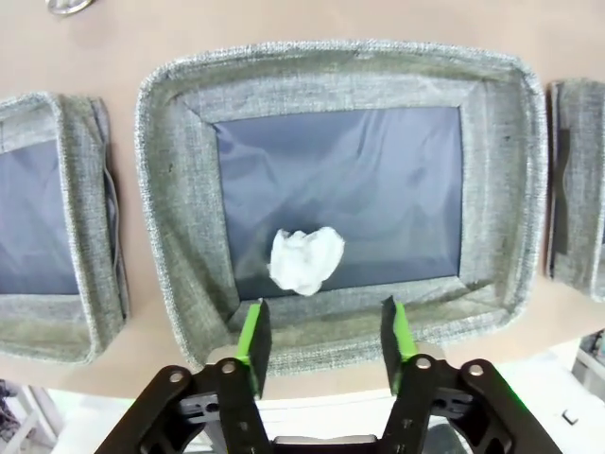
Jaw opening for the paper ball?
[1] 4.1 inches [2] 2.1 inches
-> 2
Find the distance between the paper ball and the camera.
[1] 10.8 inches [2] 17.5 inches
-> 1
